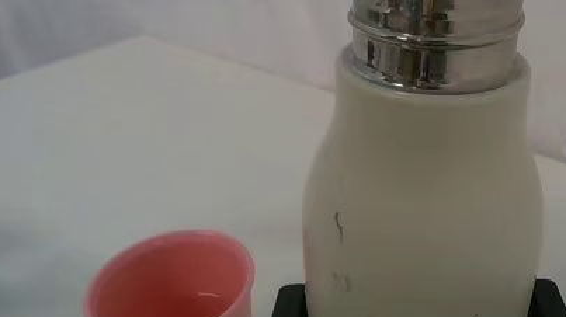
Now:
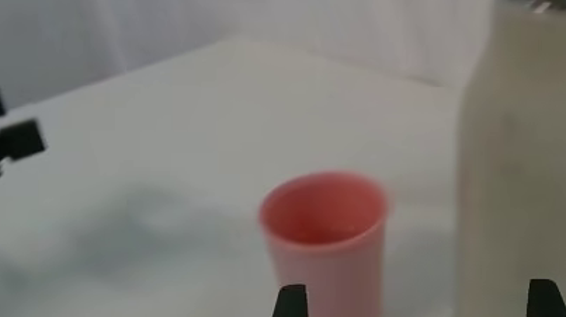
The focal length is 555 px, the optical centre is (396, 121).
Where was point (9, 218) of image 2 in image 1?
out of view
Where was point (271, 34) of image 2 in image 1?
[175, 37]
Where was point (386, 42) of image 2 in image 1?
[298, 52]
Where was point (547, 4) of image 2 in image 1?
[403, 78]
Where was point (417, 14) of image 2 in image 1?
[330, 23]
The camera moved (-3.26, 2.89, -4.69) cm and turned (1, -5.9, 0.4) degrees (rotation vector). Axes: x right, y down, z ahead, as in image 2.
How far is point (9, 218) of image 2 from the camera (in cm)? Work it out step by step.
Same point in image 1: out of view, so can't triangulate
Depth ≈ 43.1 cm
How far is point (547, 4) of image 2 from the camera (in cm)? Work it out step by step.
Same point in image 1: (403, 78)
Lens distortion: small
Corrected for the turn = (403, 78) rotated by (-1, 5.9, -0.4) degrees = (460, 87)
Parallax in x = 460 - 547 = -87 px
Pixels from centre = 460 - 396 = 64 px
Depth = (focal length * move right - pixels from centre * move ahead) / parallax = (555 * (-3.26) - 64 * (-4.69)) / (-87) = (-1809.3 - (-300.16)) / (-87) = -1509.14 / (-87) = 17.3 cm
